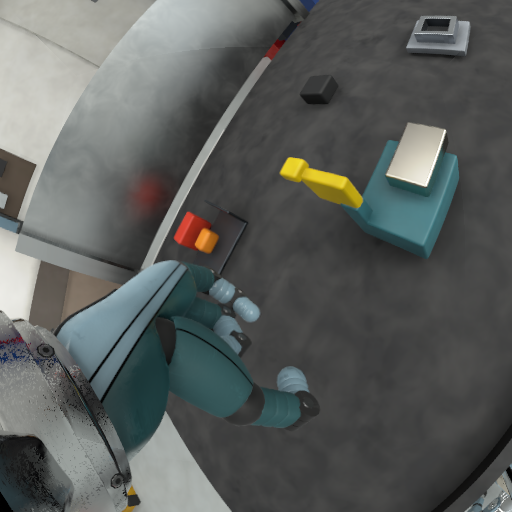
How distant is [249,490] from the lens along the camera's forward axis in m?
0.26

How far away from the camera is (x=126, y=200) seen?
518mm

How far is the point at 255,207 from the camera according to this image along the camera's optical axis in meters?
0.42

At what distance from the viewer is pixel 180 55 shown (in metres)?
0.44

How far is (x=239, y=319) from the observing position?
37.0 cm

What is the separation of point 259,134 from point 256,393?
48.2cm

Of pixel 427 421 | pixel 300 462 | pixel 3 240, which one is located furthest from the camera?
pixel 3 240

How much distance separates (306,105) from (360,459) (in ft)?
1.71

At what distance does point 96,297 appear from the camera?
1.09m

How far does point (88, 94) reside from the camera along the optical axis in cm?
37.6

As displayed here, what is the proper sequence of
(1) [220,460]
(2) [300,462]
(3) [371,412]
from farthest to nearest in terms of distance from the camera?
(1) [220,460] → (2) [300,462] → (3) [371,412]

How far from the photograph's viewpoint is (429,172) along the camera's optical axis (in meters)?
0.19

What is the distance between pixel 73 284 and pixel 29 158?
312.5 cm

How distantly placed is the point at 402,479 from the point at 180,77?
739 mm

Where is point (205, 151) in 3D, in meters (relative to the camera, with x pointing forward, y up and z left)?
(2.517, 1.054, 0.510)

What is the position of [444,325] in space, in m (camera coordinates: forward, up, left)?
(0.198, -0.064, -0.175)

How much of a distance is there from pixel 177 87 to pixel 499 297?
63.7 cm

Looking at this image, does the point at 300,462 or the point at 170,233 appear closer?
the point at 300,462

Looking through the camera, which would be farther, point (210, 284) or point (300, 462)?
point (300, 462)

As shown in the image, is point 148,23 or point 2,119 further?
point 2,119

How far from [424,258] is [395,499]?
24.9 centimetres

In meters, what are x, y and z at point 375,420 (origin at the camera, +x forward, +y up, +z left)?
(0.210, -0.162, -0.118)

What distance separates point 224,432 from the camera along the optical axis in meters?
0.32
